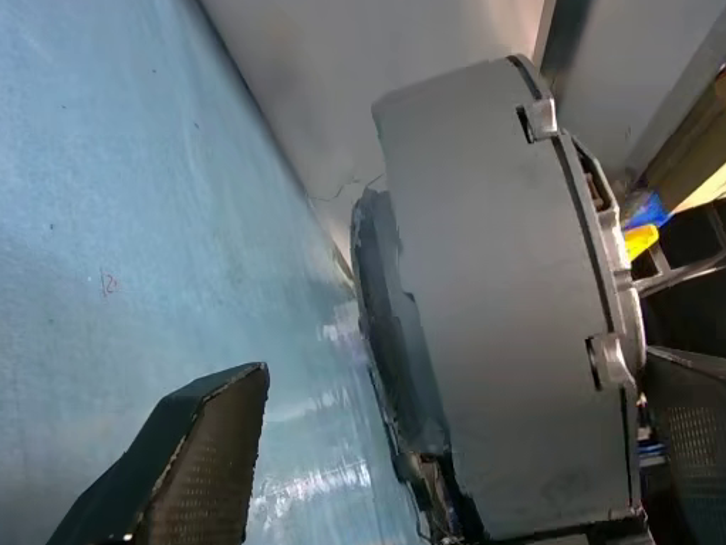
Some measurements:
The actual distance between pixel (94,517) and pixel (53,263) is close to 12.9 cm.
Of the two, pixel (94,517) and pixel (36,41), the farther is pixel (36,41).
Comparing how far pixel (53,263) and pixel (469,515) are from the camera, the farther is pixel (53,263).
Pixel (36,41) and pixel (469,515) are 21.1 cm apart.
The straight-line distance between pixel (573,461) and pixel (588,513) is 1.3 cm.
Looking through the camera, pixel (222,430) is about 8.4 cm away.
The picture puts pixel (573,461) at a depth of 9.4 cm.
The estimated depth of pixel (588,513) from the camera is 9.9 cm.
